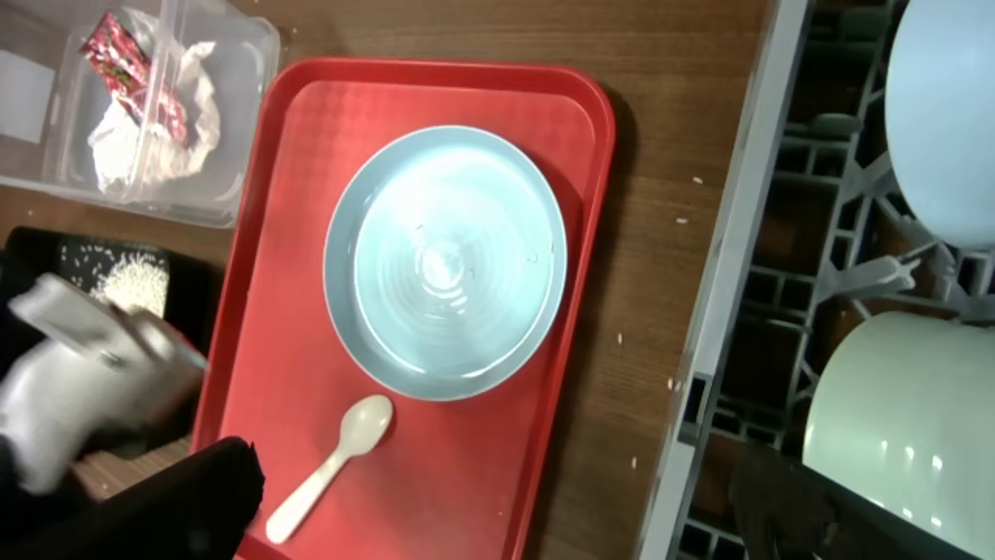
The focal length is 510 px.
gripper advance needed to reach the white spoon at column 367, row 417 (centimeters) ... 22.0
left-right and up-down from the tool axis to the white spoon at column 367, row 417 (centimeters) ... left 9.3, down 17.3
